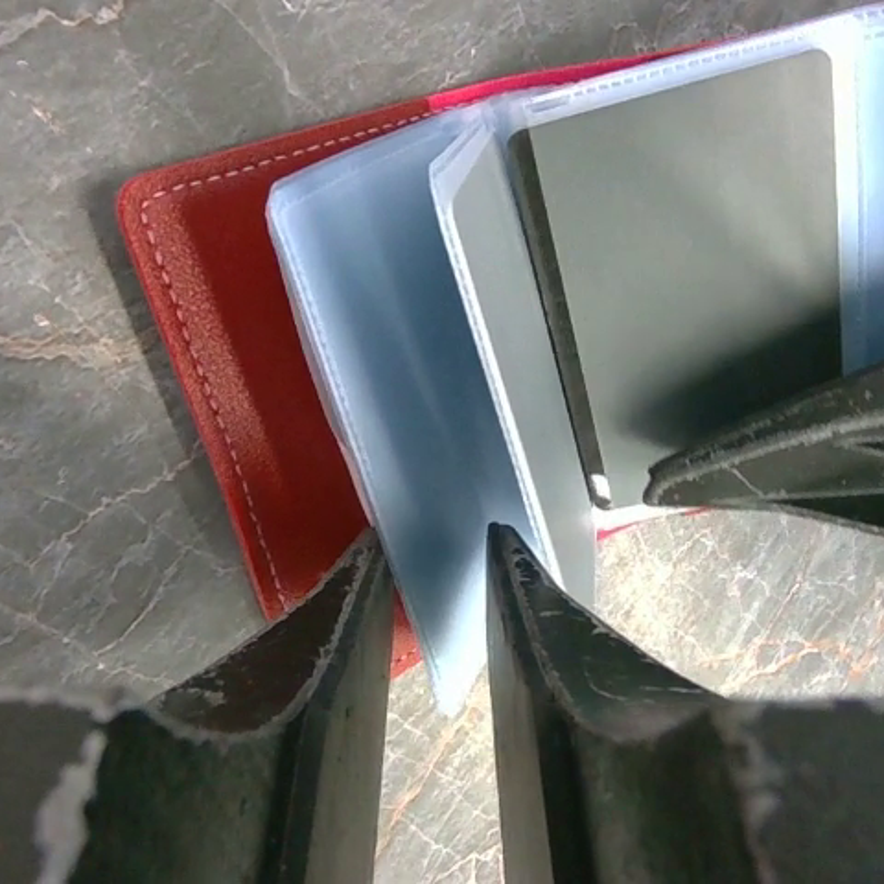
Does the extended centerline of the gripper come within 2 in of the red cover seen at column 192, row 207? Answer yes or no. No
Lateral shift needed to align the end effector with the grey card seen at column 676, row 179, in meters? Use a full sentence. Laterally, the grey card seen at column 676, row 179 lies away from the gripper tips by 0.041 m right.
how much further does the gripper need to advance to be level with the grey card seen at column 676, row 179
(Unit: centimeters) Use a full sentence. The remaining forward travel before the fingers are even with the grey card seen at column 676, row 179 is 3.9 cm.
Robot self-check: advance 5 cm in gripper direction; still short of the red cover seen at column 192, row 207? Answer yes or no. No
